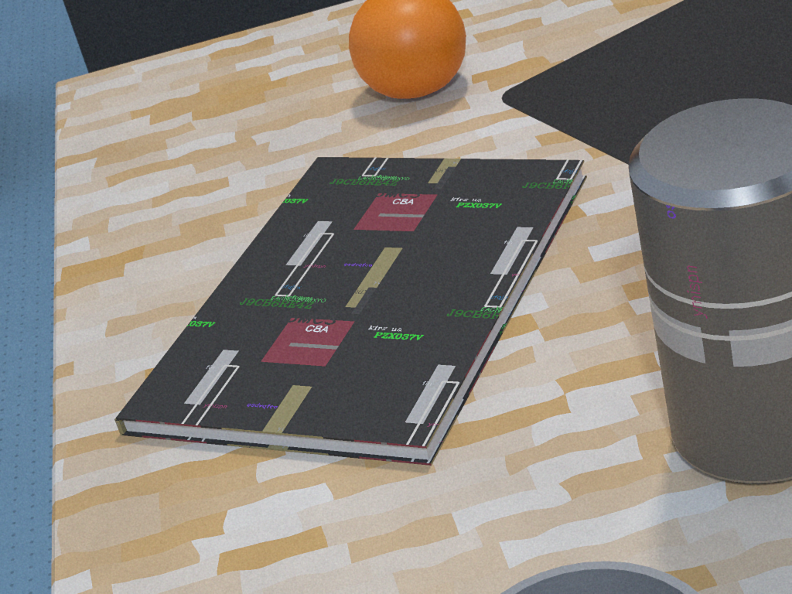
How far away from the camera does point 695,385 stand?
1.862ft

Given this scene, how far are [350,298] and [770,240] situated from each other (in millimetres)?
242

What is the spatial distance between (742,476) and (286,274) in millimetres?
251

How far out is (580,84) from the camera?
859 mm

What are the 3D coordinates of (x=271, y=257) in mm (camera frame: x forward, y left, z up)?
(766, 57, 18)

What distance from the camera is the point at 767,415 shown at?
563 mm

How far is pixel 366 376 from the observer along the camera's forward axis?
2.209ft

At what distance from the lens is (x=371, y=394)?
0.663 meters

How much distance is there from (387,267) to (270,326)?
60 millimetres

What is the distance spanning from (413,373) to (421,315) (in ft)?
0.132

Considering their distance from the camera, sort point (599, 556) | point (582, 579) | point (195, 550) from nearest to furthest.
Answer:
point (582, 579), point (599, 556), point (195, 550)

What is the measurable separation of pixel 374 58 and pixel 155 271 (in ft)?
0.535

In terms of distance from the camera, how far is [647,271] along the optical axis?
22.10 inches

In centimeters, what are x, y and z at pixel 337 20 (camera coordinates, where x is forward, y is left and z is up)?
(99.4, 3.5, 16.5)

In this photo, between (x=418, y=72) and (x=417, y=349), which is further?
(x=418, y=72)

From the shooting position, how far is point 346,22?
3.245 feet

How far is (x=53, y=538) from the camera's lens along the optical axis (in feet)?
2.124

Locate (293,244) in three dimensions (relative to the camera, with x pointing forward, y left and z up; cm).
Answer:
(77.2, 4.7, 2.5)

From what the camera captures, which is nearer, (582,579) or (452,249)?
(582,579)

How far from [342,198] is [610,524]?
266 mm

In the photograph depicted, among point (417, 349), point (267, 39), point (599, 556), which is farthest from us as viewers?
point (267, 39)

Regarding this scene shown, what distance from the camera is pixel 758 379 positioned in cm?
55.4
